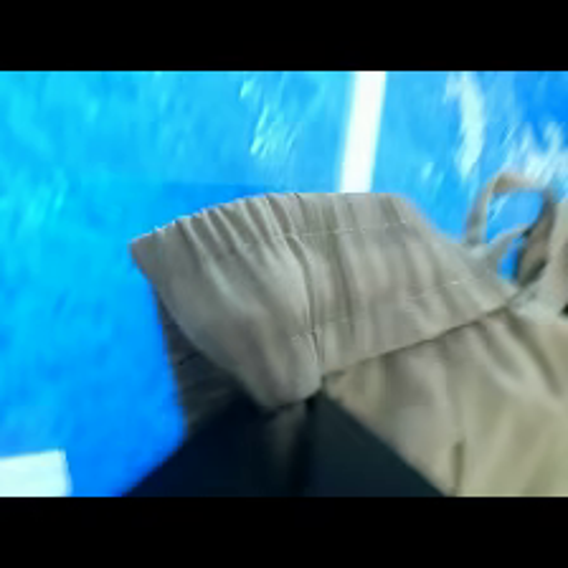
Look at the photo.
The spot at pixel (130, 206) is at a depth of 195 mm.
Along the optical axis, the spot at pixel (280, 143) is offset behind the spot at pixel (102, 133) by 43 mm.
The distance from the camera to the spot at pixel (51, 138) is 177 mm.
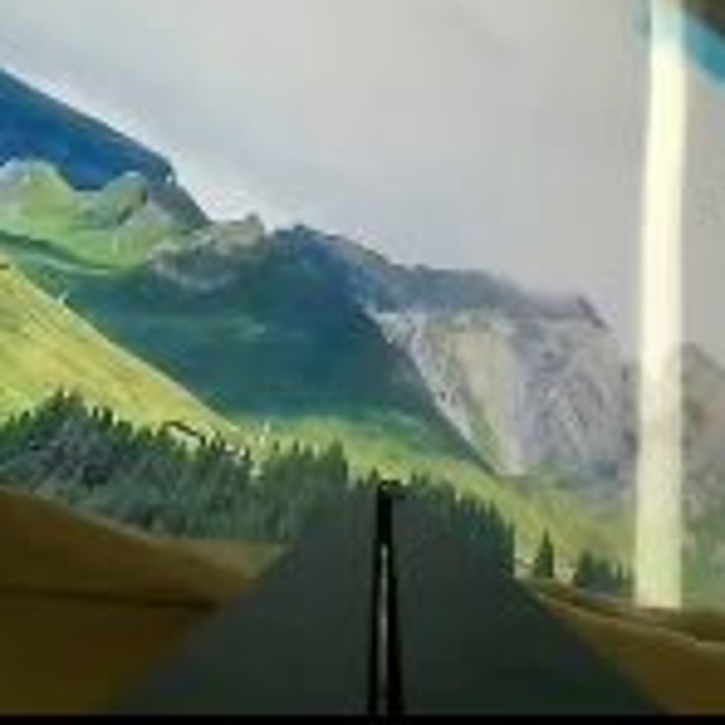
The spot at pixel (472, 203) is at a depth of 636 mm.
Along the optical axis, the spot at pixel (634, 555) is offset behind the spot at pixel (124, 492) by 135 mm.
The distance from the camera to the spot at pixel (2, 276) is 468 mm.
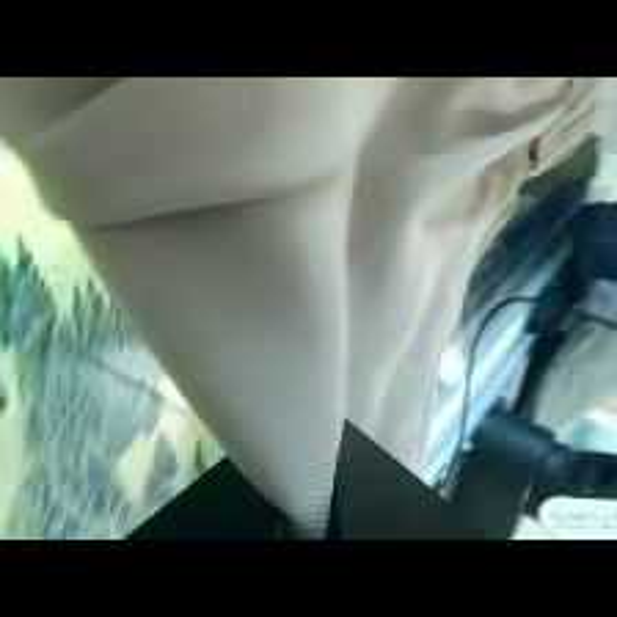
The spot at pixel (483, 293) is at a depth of 621 mm.
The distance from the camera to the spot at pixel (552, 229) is 766 mm.
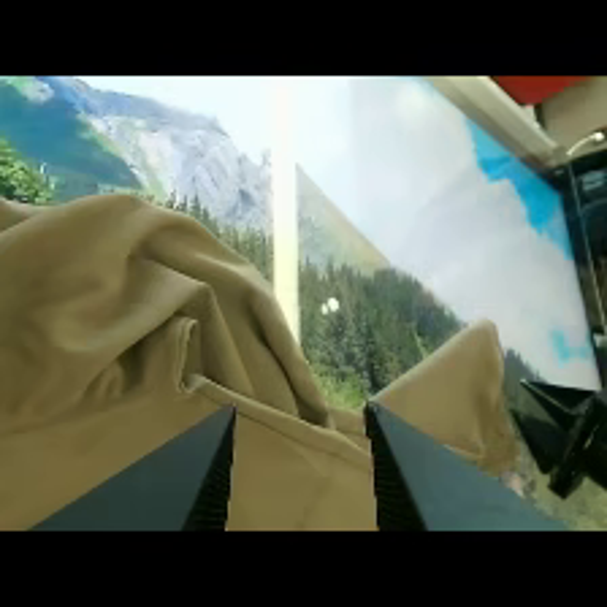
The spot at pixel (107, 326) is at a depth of 370 mm.
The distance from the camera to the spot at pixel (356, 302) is 656 mm.
